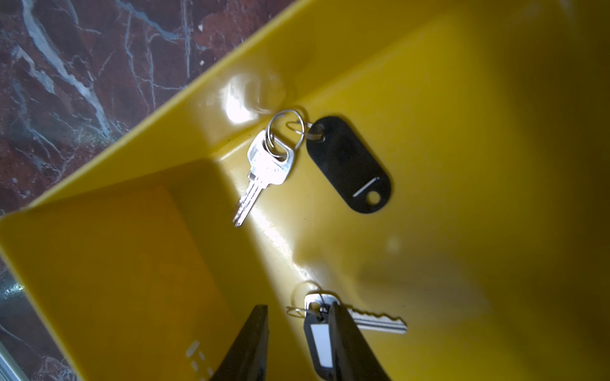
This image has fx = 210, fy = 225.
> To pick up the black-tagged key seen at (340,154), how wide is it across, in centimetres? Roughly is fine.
2 centimetres
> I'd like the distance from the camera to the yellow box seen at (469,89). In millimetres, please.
89 millimetres
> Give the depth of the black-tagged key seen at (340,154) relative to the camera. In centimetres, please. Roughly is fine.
10 centimetres
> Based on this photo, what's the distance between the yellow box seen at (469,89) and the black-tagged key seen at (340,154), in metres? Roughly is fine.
0.06 metres
